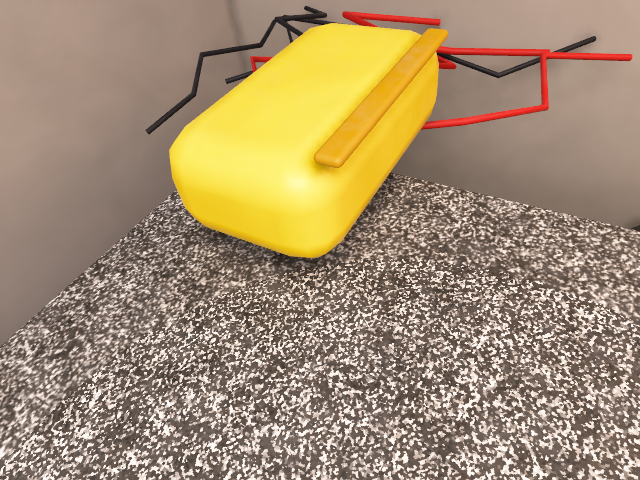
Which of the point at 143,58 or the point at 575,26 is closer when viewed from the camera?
the point at 575,26

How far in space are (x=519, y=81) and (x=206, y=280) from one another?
123.5 centimetres

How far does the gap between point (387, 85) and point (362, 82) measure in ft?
0.21

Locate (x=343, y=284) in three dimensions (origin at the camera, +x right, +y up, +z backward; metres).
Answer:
(0.042, -0.080, -0.843)

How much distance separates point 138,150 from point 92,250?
1.287 feet

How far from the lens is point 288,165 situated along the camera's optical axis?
74.4 centimetres

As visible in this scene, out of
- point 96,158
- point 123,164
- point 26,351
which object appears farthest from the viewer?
point 123,164

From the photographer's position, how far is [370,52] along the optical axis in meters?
0.97

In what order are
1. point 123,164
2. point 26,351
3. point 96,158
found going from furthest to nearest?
1. point 123,164
2. point 96,158
3. point 26,351

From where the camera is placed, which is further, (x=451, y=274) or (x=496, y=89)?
(x=496, y=89)

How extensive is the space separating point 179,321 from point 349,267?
318 mm

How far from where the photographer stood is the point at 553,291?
0.78 m

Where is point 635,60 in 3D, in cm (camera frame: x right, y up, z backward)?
(89.7, 51.0, -133.8)

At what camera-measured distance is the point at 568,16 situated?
1.35m

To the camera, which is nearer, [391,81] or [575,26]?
[391,81]

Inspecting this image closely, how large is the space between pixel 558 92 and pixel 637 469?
4.081 ft

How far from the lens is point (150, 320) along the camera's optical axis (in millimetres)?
836

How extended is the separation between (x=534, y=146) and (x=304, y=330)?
1271 millimetres

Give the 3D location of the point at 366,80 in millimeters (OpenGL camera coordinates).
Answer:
(89, 304, -897)

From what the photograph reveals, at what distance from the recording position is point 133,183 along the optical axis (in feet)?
5.68

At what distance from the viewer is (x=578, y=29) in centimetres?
135.7

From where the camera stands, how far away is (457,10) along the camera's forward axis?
1.49m

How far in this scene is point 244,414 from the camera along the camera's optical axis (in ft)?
2.27
